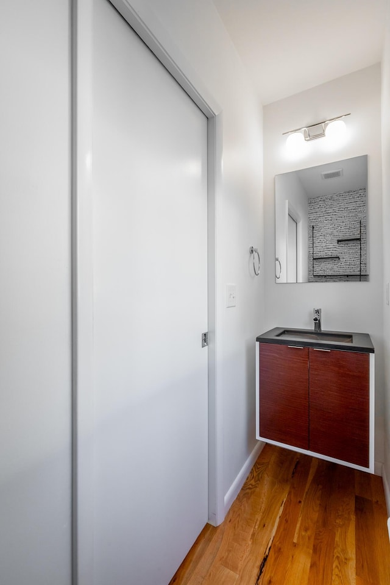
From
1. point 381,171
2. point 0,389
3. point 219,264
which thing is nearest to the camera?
point 0,389

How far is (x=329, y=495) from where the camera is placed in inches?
64.7

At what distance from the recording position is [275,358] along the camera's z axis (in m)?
1.75

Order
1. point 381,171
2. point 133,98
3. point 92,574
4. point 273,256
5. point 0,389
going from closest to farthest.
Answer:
1. point 0,389
2. point 92,574
3. point 133,98
4. point 381,171
5. point 273,256

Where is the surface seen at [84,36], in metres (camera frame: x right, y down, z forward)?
(-0.28, -0.66, 0.73)

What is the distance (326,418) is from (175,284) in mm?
1176

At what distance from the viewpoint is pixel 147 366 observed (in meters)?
1.02

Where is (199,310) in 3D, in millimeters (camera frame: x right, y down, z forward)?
(22, 87, 1368)

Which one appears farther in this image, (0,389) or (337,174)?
(337,174)

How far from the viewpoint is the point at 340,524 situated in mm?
1433

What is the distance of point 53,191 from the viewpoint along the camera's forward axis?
680 mm

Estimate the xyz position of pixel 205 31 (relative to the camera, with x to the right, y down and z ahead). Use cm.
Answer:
(5, -122, 132)

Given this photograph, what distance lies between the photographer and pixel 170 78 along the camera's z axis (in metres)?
1.16

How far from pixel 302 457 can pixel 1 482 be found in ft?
6.54

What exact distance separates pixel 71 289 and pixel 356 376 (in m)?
1.49

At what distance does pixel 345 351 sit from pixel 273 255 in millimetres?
928

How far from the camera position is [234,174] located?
1.66 m

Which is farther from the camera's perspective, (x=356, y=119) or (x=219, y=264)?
(x=356, y=119)

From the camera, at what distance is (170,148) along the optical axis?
1.15m

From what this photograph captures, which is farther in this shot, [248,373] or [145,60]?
[248,373]

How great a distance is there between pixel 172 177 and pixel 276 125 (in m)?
1.46

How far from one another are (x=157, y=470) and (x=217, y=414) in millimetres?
456

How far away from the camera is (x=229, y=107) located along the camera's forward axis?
1592 mm
